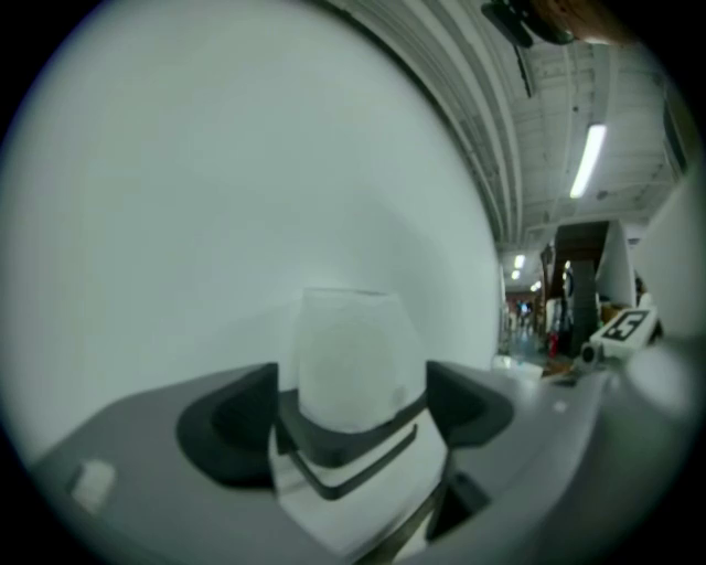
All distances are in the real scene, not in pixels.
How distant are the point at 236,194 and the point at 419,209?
1.148 ft

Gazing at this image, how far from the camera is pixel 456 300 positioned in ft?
1.585

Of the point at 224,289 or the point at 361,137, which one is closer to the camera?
the point at 224,289

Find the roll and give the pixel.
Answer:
(352, 360)

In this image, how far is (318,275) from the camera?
0.171 meters

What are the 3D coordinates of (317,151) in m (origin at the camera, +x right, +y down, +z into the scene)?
(-0.046, -0.163, 0.174)

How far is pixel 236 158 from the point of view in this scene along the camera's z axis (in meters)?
0.114

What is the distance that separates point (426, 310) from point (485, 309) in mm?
1108

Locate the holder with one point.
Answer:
(345, 444)

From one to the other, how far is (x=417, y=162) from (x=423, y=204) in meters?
0.139

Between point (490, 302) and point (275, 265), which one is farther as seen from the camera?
point (490, 302)

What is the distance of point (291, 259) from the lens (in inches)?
5.99

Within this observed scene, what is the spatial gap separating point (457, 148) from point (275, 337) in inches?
68.17

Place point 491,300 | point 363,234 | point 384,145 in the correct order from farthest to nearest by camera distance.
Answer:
point 491,300 → point 384,145 → point 363,234

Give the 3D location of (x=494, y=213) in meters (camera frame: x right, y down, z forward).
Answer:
(2.013, -0.983, 1.858)

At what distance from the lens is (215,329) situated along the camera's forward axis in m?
0.106

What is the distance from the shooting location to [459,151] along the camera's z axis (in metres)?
1.058

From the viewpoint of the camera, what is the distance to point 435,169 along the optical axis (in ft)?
1.565

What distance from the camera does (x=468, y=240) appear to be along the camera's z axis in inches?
27.42
